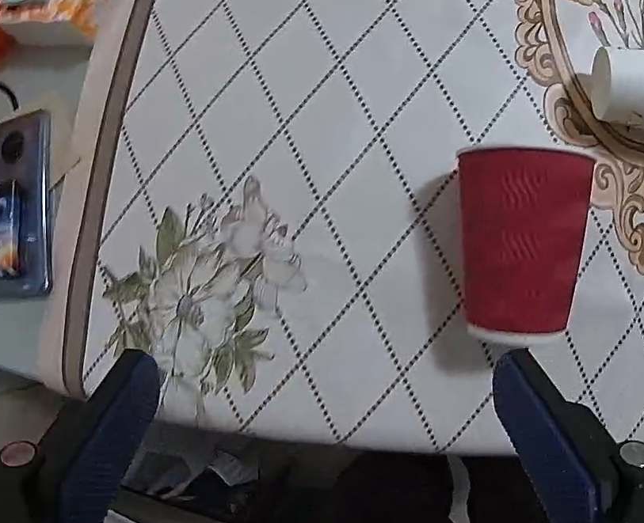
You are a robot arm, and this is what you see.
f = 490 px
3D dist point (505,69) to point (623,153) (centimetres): 11
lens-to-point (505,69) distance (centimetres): 33
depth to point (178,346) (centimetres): 34
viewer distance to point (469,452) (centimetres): 32
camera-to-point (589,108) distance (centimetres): 32
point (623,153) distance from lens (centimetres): 31
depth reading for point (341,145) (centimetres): 34
